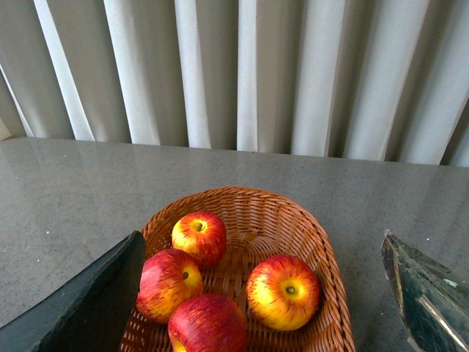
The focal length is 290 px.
(1) Is the fingertip distance to the wicker basket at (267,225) shorter than 10 cm?
Solution: no
(2) How long is a straight line from the fingertips to the apple at (209,323)?
Solution: 16.4 cm.
